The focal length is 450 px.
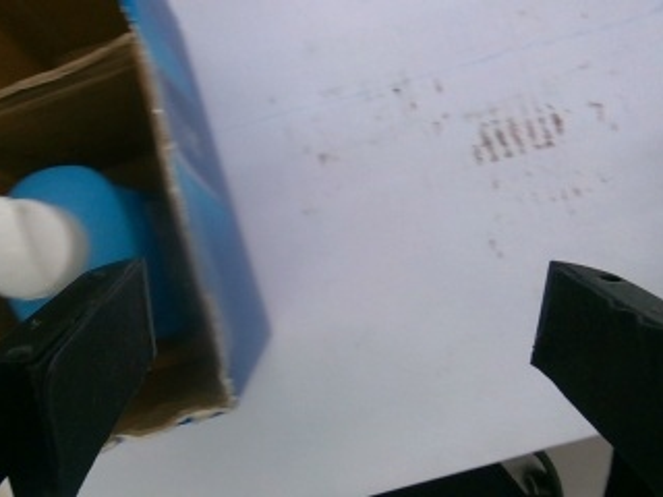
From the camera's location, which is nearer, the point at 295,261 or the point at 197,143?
the point at 197,143

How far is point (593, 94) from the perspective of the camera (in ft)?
1.167

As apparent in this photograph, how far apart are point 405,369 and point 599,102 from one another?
0.252 m

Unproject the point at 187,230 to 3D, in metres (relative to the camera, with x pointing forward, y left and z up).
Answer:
(0.168, 0.055, 0.007)

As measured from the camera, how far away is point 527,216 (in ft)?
1.156

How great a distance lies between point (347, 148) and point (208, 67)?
122 millimetres

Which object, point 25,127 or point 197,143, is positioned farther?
point 197,143

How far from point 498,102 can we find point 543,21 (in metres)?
0.071

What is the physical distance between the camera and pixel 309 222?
13.40 inches

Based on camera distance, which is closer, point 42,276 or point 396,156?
point 42,276

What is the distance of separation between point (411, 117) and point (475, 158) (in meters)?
0.058

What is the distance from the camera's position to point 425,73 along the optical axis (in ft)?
1.136

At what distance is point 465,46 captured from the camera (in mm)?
348

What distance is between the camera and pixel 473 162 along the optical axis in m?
0.349

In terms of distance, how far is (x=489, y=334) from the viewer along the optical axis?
0.351 metres

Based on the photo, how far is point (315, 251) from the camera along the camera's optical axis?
1.118 feet

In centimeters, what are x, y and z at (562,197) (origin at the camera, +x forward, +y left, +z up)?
(35.4, -17.5, 3.9)
